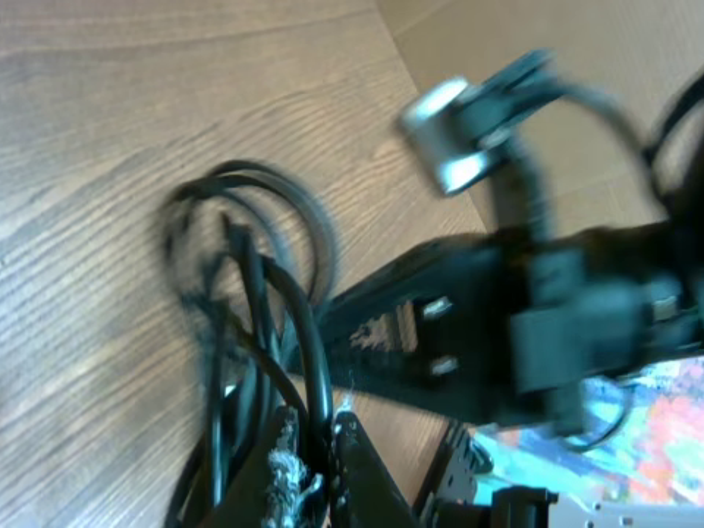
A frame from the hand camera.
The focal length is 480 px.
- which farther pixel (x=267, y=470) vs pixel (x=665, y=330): Pixel (x=665, y=330).
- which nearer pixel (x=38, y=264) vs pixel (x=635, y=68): Pixel (x=38, y=264).
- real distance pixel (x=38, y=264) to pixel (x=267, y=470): 13.1 in.
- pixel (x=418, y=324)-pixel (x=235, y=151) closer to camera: Pixel (x=418, y=324).
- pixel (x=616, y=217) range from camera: 33.5 in.
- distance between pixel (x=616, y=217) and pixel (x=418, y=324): 31.8 in.
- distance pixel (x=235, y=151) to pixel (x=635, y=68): 24.9 in.
